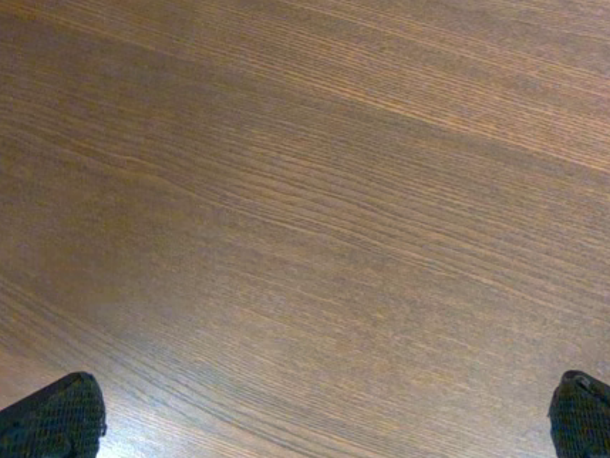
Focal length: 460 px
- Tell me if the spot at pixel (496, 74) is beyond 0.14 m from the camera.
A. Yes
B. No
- A
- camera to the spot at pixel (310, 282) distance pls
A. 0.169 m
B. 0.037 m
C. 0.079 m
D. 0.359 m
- D
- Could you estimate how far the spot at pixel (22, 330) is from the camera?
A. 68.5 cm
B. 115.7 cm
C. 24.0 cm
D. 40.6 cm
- D
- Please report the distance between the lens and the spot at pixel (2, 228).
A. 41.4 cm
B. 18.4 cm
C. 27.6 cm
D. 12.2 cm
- A
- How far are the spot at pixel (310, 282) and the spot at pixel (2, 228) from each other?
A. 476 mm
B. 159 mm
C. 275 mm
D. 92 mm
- C
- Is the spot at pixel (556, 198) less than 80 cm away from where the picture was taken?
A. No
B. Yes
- B
